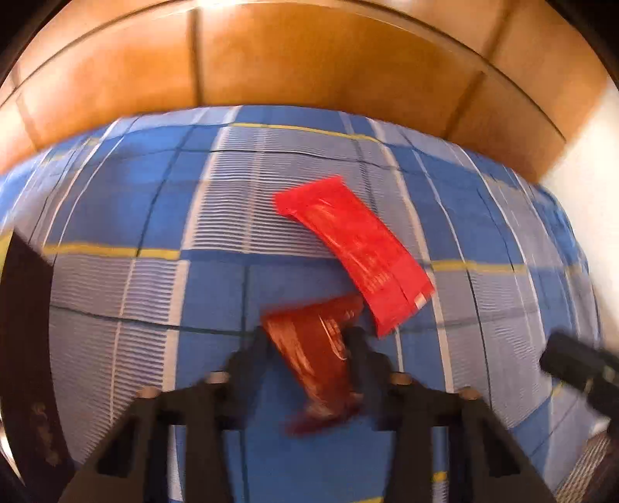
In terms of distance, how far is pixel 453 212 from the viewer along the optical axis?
0.204m

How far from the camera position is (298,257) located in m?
0.151

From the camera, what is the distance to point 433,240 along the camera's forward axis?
0.180m

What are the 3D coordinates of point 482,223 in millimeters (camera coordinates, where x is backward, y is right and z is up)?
(-209, 194, 52)

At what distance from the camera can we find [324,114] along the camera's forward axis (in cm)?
24.6

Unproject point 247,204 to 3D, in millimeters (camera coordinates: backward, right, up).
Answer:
(-163, -44, 47)

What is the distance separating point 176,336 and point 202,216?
0.084 m

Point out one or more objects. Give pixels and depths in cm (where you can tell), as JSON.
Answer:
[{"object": "small dark-red snack packet", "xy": [313, 355], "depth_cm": 9.9}, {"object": "snack box", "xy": [23, 348]}, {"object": "blue checked cloth", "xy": [217, 286], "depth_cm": 13.3}, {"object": "bright red flat packet", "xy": [356, 247], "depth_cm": 14.7}]

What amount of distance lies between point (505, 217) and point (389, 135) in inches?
7.43

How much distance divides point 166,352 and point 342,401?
0.315 feet

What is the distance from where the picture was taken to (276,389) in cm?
11.3

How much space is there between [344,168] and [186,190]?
13.7 cm

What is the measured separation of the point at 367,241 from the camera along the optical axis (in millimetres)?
151

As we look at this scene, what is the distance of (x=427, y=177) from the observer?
221 millimetres

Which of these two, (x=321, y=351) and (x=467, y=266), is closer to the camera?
(x=321, y=351)

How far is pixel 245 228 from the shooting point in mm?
154

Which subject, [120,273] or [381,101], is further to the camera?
[381,101]
